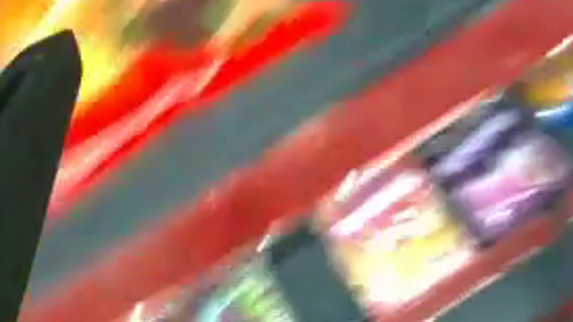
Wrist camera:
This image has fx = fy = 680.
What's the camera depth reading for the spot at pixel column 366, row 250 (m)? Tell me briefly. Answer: About 0.678 m from the camera.
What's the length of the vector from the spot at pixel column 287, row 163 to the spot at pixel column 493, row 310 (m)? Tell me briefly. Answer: Best guess: 0.820 m.
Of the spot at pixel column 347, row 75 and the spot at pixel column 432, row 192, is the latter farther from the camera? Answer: Yes.
